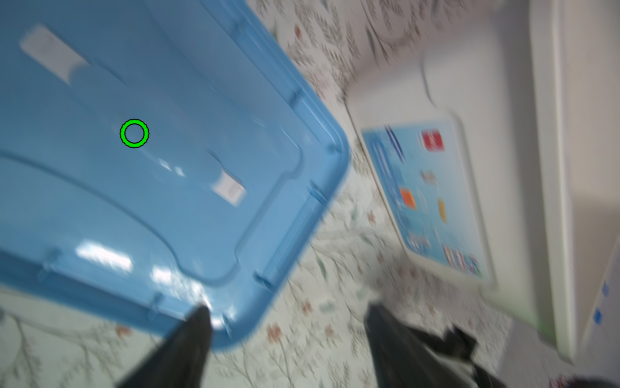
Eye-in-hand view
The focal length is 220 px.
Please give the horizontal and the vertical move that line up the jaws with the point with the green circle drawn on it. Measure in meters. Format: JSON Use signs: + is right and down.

{"right_m": -0.116, "down_m": -0.051}

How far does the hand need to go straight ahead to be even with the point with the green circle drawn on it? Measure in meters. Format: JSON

{"result_m": 0.105}

